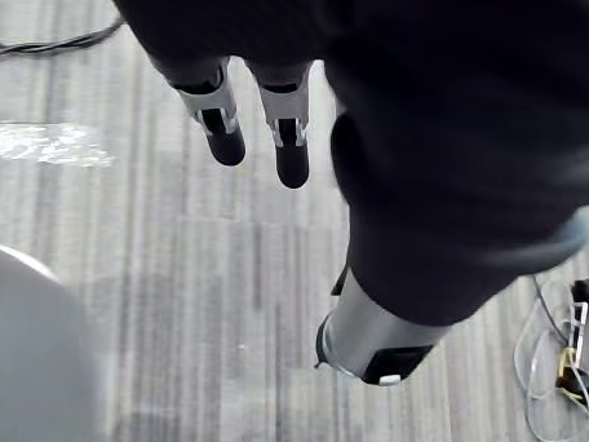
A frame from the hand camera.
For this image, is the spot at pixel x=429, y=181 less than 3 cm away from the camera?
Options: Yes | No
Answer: No
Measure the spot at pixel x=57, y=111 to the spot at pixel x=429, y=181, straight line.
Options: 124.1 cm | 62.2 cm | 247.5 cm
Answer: 62.2 cm
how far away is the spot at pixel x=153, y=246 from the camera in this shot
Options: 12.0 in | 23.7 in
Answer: 23.7 in
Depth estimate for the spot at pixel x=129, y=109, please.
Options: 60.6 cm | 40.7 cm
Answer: 60.6 cm
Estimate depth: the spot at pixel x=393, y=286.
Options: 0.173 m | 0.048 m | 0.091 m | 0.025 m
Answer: 0.091 m
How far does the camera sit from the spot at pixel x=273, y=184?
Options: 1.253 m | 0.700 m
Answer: 0.700 m
